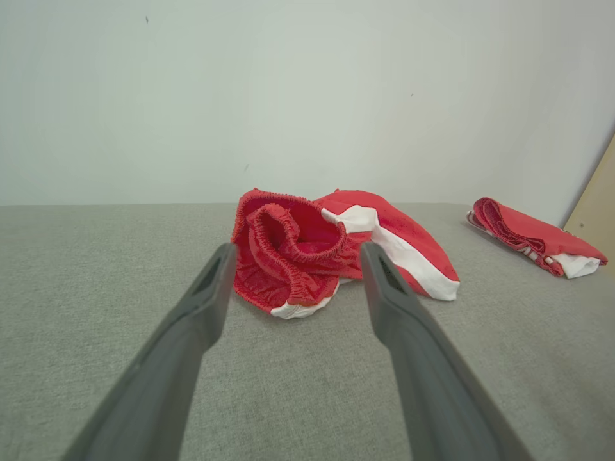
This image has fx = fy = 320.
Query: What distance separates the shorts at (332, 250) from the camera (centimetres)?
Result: I'd estimate 24.5 cm.
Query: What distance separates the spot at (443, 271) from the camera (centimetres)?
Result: I'd estimate 31.4 cm.
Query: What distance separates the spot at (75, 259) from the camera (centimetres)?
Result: I'd estimate 27.3 cm.
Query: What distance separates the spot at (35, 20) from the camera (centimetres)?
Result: I'd estimate 43.3 cm.
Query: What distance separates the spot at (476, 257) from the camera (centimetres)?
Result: I'd estimate 42.3 cm.
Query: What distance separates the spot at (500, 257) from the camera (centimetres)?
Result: I'd estimate 44.0 cm.
